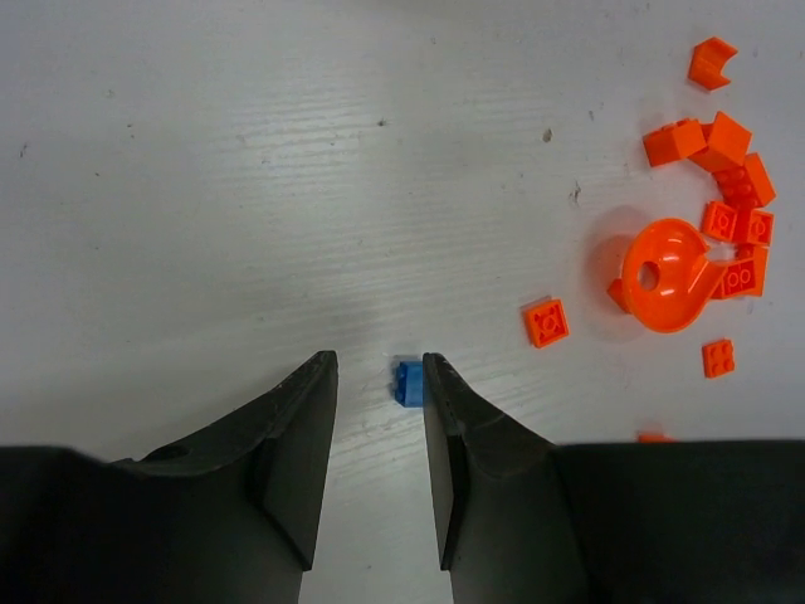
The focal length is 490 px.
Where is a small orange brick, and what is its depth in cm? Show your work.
Location: (546, 324)
Opposite edges: (540, 304), (552, 343)
Size in the image = √((552 - 540)² + (343 - 304)²) = 41 px
Physical size ≈ 1.7 cm
Distance = focal length × physical size / size in the image = 490 × 1.7 / 41 = 20.3 cm
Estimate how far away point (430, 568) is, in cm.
19.4
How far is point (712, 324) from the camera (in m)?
0.24
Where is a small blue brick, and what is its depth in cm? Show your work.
Location: (409, 370)
Opposite edges: (408, 361), (408, 407)
Size in the image = 407 - 361 = 46 px
Physical size ≈ 1.7 cm
Distance = focal length × physical size / size in the image = 490 × 1.7 / 46 = 18.1 cm
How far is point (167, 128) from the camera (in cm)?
15.3
